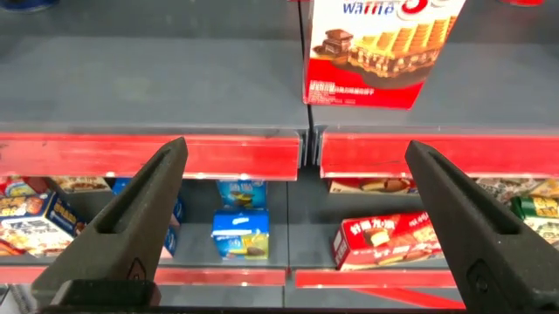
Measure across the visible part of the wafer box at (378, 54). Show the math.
Physical size ≈ 10.1 cm
Edge pixels: (306, 54), (438, 54)
Size in the image = 438 − 306 = 132 px
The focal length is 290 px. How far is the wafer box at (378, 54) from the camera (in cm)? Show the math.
Distance from the camera = focal length × physical size / size in the image = 290 × 10.1 / 132 = 22.2 cm
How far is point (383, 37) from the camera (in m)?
0.207
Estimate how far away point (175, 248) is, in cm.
61.5
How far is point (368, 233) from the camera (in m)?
0.538
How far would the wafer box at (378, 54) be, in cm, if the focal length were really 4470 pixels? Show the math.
Distance from the camera = focal length × physical size / size in the image = 4470 × 10.1 / 132 = 342.0 cm
